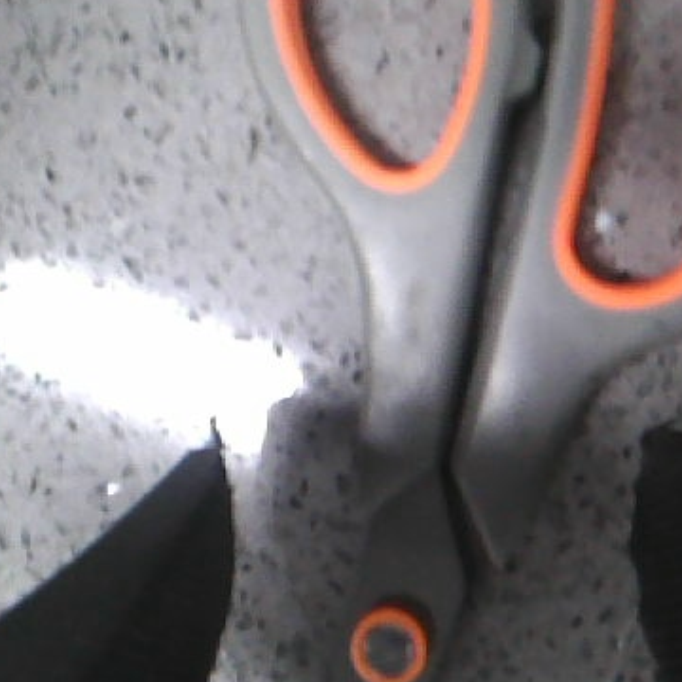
Gripper needs to face the scissors at (480, 389). What's the shift across and up/down? Round it. Say it as you would aloud.

one centimetre to the right, one centimetre up

Guess how far the scissors at (480, 389) is from the lens. Round it. Say it as you would aloud.

thirteen centimetres

